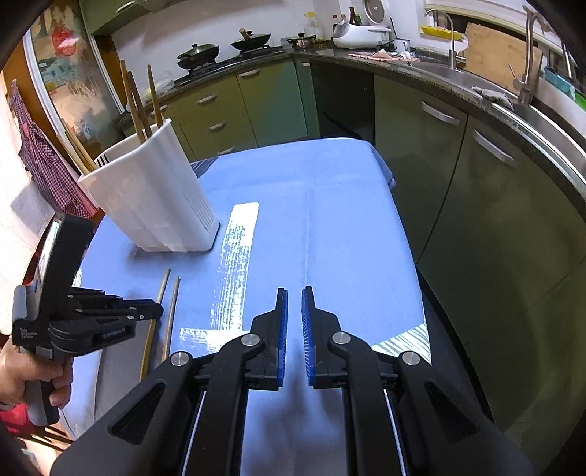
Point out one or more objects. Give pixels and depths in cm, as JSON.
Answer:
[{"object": "white slotted utensil holder", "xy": [154, 197], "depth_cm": 19.4}, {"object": "blue-clothed tabletop", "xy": [330, 204], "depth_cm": 28.2}]

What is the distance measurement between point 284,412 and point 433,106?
689 millimetres

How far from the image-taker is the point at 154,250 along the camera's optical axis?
289 millimetres

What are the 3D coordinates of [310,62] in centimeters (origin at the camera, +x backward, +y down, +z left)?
(-96.9, -100.9, -10.5)

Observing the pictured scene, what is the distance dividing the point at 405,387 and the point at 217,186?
1.220 ft

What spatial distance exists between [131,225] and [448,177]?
718 millimetres

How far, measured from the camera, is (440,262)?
686 mm

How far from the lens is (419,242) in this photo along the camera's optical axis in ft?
2.585

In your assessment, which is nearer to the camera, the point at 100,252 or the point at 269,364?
the point at 269,364

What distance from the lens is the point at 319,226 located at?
264 mm

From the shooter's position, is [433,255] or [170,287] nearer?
[170,287]

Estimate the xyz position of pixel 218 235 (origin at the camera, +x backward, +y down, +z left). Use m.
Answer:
(-0.289, -0.008, 0.096)

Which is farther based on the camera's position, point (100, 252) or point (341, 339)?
point (100, 252)

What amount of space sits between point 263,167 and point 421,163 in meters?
0.531

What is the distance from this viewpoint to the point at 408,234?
0.858m

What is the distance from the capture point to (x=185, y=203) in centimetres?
21.7

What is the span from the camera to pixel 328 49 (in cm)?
94.6

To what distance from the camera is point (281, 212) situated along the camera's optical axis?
291 millimetres
